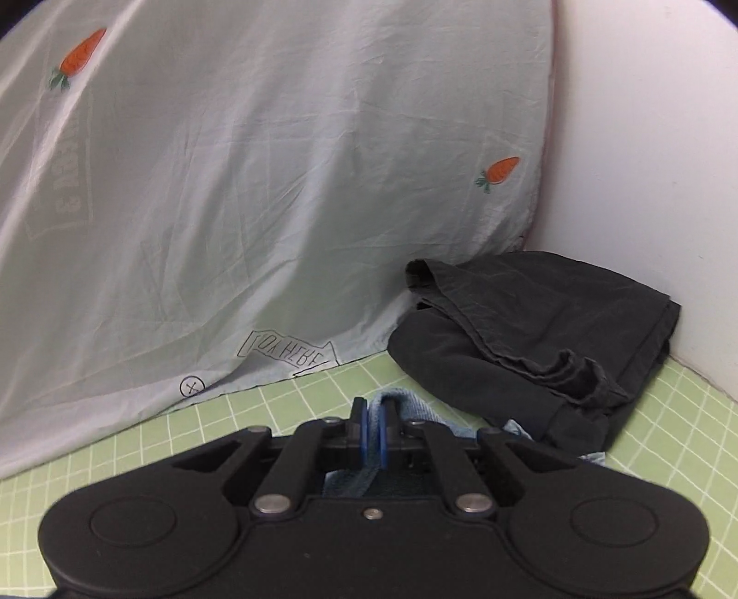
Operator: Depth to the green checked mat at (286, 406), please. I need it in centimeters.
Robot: around 31.4 centimeters
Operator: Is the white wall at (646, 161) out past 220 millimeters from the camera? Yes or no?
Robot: yes
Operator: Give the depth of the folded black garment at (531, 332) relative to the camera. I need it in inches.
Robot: around 12.4 inches
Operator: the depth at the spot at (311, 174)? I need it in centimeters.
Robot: around 27.3 centimeters
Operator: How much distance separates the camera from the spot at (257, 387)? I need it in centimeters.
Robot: around 33.4 centimeters
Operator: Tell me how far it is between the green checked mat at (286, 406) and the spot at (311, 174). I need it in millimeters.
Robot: around 212 millimeters
